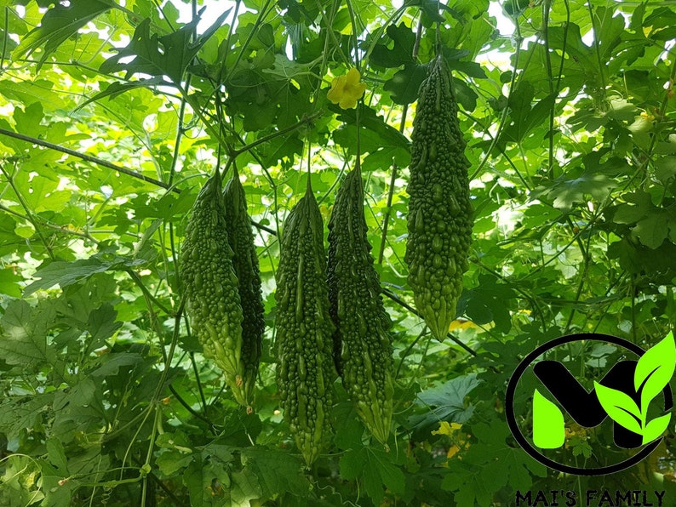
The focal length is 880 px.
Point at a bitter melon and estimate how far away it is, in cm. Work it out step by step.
Position in the image: (438, 202)
Opposite edges: (438, 56), (440, 339)
Apparent size = √((440 - 438)² + (339 - 56)²) = 283 px
True size ≈ 23.6 cm
Depth = focal length × true size / apparent size = 880 × 23.6 / 283 = 73.4 cm
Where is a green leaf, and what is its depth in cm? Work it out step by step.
Position in the image: (162, 56)
Opposite edges: (100, 70), (228, 14)
Apparent size = √((228 - 100)² + (70 - 14)²) = 140 px
True size ≈ 11.9 cm
Depth = focal length × true size / apparent size = 880 × 11.9 / 140 = 74.8 cm
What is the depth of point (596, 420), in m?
0.908
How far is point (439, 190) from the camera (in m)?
0.724
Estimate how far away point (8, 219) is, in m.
0.960
